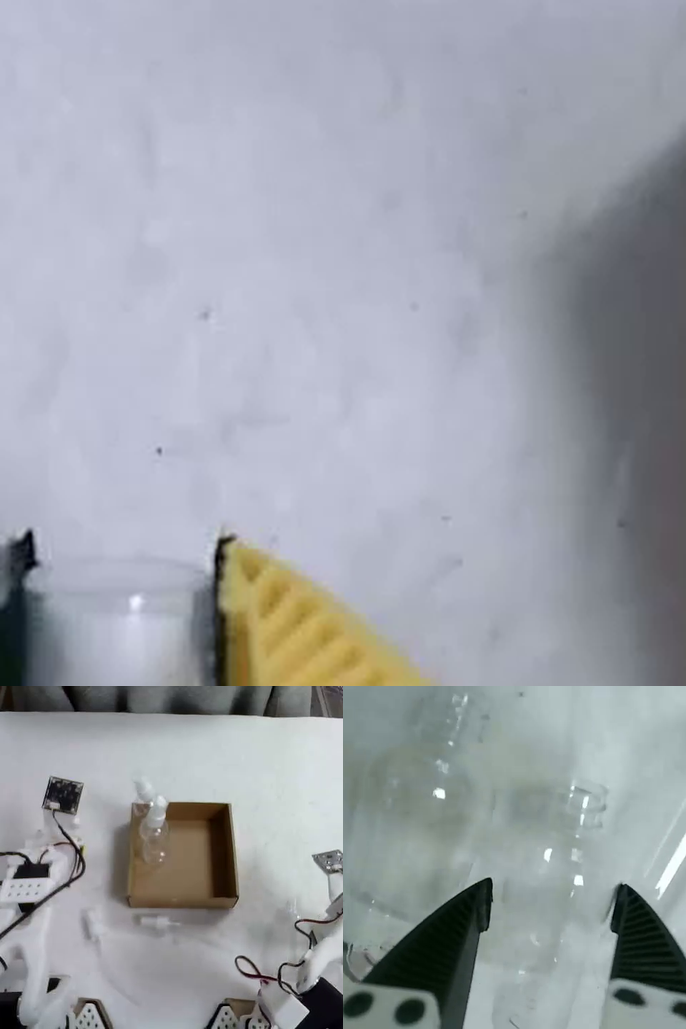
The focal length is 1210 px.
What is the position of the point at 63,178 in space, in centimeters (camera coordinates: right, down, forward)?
(-4.8, -2.8, 20.4)

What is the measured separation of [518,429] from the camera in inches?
7.30

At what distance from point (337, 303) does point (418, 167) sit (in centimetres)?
2.5

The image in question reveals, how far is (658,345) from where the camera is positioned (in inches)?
7.39

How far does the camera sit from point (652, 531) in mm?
180

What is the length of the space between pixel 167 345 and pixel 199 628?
0.249 ft

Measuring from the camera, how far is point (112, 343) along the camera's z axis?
7.66 inches

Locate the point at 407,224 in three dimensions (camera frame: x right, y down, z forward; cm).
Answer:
(1.0, -1.9, 19.6)

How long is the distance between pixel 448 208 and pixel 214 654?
9.3 centimetres

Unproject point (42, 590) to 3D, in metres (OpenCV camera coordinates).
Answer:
(-0.031, 0.026, 0.123)

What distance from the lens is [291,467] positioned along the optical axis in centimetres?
18.6

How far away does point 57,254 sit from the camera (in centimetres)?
20.0

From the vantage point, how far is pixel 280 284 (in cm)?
19.5

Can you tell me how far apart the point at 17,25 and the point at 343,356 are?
3.37 inches

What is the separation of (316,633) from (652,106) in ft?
0.370

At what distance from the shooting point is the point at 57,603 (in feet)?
0.394

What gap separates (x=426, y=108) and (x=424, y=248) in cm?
2.4

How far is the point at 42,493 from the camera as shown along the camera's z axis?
188 mm
